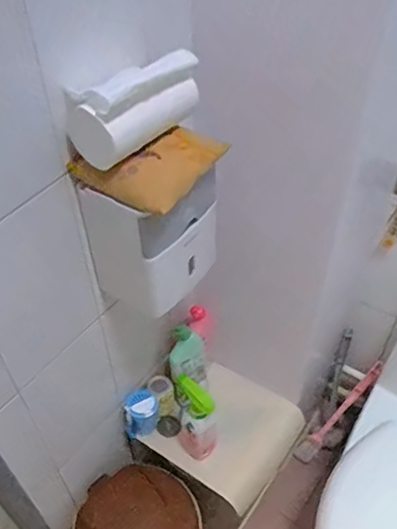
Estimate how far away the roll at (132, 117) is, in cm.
71.9
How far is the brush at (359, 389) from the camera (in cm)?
147.0
